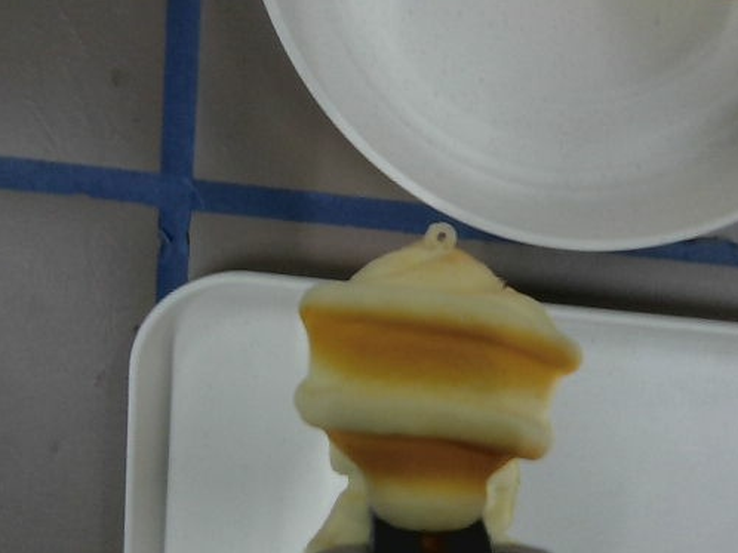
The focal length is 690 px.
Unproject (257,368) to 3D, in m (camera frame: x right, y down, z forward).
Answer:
(-0.037, 0.030, 0.228)

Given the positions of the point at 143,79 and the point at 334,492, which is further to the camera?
the point at 334,492

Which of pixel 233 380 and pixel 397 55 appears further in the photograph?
pixel 233 380

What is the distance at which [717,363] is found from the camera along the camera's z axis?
0.770 feet

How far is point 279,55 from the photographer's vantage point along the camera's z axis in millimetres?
204

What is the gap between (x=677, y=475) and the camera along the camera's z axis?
0.804ft

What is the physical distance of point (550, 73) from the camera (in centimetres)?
20.5

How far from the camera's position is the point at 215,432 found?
0.764 feet

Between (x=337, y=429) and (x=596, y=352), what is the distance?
13.4 cm

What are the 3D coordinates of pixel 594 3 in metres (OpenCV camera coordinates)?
(0.066, -0.080, 0.201)

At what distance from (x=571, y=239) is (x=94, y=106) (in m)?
0.14

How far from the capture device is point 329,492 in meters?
0.24

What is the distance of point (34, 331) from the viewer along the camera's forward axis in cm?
22.3

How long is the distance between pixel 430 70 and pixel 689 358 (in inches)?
5.13

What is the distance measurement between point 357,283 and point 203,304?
10.1cm

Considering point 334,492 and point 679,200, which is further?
point 334,492

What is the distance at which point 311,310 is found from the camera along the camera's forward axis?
13.2 centimetres

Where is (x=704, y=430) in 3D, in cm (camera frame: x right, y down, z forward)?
(11.7, 5.4, 24.1)

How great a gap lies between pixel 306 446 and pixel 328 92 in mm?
120

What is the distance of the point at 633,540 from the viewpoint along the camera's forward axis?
0.825ft
